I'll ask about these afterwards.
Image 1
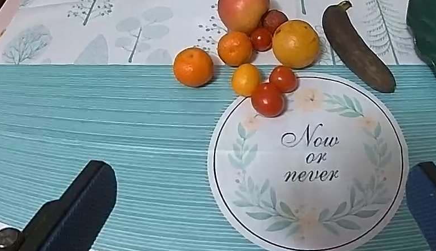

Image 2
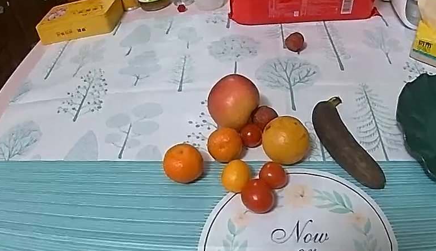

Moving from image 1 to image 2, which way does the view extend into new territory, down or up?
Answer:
up
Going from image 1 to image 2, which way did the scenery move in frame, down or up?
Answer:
down
